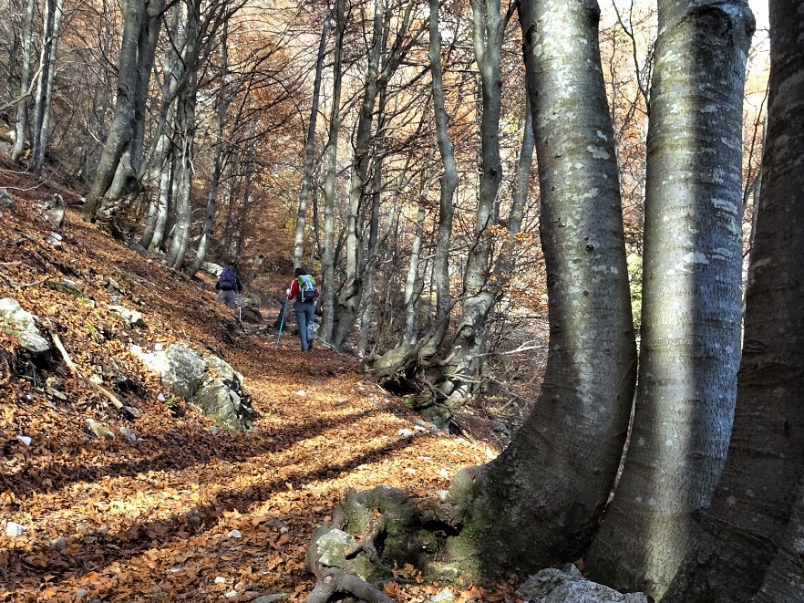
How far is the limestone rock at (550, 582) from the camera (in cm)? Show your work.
Endpoints: (517, 596), (576, 567)
Physical size ≈ 33.9 cm
Apparent size = √((576 - 517)² + (596 - 567)²) = 66 px
Focal length ≈ 600 px
Distance from the camera = focal length · physical size / apparent size = 600 · 33.9 / 66 = 308.2 cm
